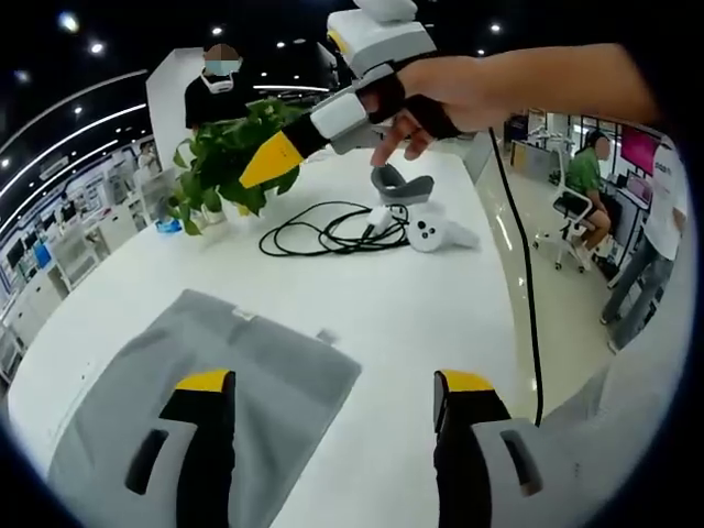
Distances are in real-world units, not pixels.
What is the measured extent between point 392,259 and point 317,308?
0.156m

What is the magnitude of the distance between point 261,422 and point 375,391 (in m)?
0.120

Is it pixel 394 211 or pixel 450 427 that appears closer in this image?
pixel 450 427

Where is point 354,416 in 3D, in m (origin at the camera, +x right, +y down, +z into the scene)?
(0.010, 0.139, 0.189)

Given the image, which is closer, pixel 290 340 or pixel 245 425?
pixel 245 425

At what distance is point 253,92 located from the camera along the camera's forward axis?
115.6 cm

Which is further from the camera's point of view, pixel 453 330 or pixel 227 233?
pixel 227 233

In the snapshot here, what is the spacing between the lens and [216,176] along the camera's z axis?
408 millimetres

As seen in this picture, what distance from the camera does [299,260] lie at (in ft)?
1.332

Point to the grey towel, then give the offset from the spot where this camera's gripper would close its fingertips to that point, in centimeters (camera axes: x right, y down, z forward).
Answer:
(271,391), offset (-7.5, 7.8, 8.9)

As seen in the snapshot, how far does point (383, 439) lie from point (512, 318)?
0.750ft

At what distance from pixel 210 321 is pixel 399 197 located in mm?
469

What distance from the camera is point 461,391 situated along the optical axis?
0.081m

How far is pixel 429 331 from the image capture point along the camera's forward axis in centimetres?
26.2

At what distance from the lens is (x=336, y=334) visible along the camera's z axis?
27.2 centimetres

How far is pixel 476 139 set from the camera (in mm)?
899

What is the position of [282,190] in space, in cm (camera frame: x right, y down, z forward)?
(-15.7, -19.6, 55.3)

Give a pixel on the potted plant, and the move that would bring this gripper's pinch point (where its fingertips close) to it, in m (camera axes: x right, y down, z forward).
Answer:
[226, 165], offset (-0.240, -0.262, 0.277)

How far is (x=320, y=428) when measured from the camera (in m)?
0.180
